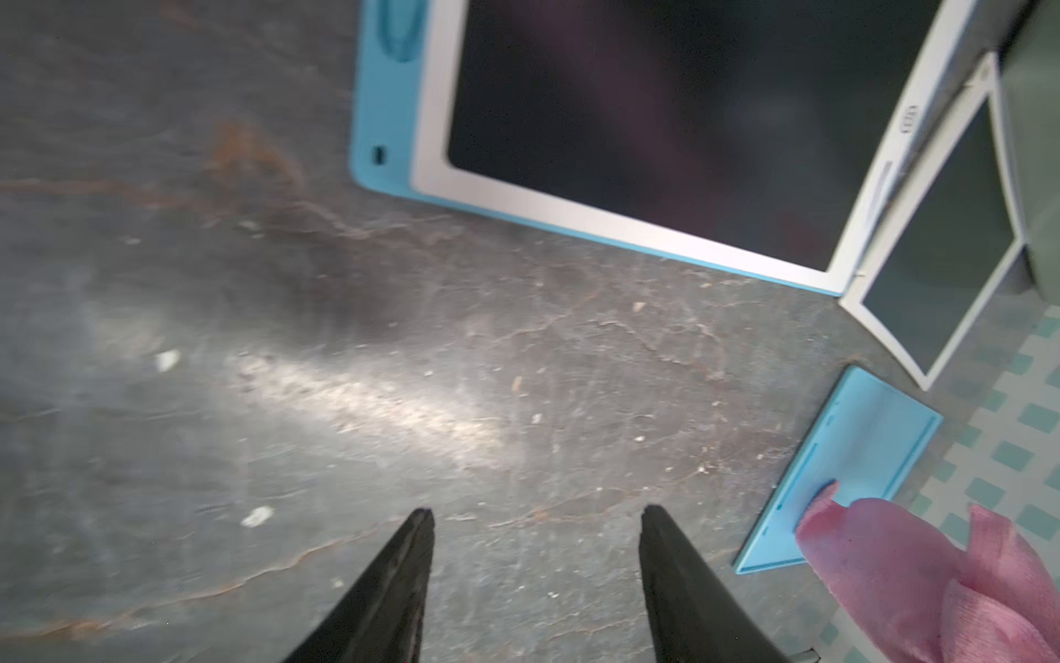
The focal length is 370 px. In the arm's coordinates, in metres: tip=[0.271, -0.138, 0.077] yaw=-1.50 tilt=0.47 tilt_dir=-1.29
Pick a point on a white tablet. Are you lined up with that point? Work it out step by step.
White tablet: at (697, 132)
Spot straight below the gripper: (461, 401)
Gap right in the picture ≈ 0.103 m
Gap up in the picture ≈ 0.094 m
Picture right, in the arm's axes = (cos(yaw), sin(yaw)) = (cos(-1.50), sin(-1.50)) = (0.071, -0.997)
Picture up, in the arm's axes = (-sin(yaw), cos(yaw)) = (0.997, 0.071)
Move = gap right × picture right + gap up × picture up = 0.103 × (0.071, -0.997) + 0.094 × (0.997, 0.071) = (0.101, -0.096) m
Target = tip + move = (0.271, -0.138) + (0.101, -0.096) = (0.372, -0.234) m
Length of the move = √(0.101² + (-0.096)²) = 0.139 m
Lined up (within 0.02 m)? 0.139 ≥ 0.02, so no
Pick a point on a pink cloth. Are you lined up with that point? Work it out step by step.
Pink cloth: at (940, 604)
Spot straight below the gripper: (461, 401)
Gap right in the picture ≈ 0.286 m
Gap up in the picture ≈ -0.174 m
Picture right, in the arm's axes = (cos(yaw), sin(yaw)) = (cos(-1.50), sin(-1.50)) = (0.071, -0.997)
Picture up, in the arm's axes = (-sin(yaw), cos(yaw)) = (0.997, 0.071)
Move = gap right × picture right + gap up × picture up = 0.286 × (0.071, -0.997) + (-0.174) × (0.997, 0.071) = (-0.153, -0.297) m
Target = tip + move = (0.271, -0.138) + (-0.153, -0.297) = (0.118, -0.435) m
Length of the move = √((-0.153)² + (-0.297)²) = 0.334 m
Lined up (within 0.02 m)? 0.334 ≥ 0.02, so no
